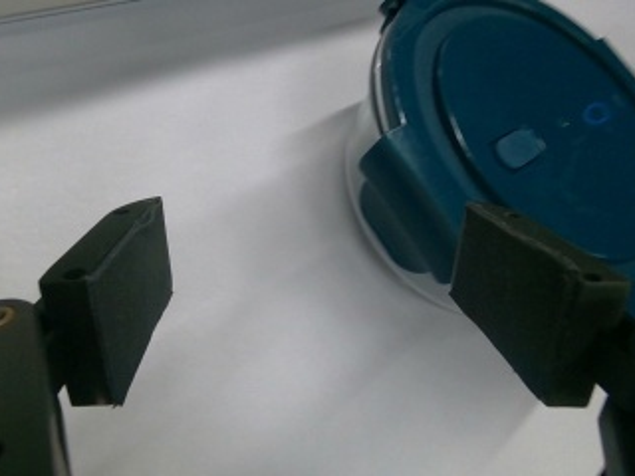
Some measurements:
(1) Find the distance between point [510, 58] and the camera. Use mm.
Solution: Approx. 173 mm.
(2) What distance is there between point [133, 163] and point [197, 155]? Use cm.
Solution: Approx. 2.6 cm.
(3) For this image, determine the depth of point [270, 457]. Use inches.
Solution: Approx. 5.8 in.
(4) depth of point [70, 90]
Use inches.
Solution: Approx. 6.6 in.
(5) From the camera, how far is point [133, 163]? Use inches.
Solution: Approx. 6.6 in.
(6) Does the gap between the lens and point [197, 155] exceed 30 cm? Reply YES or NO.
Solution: NO.
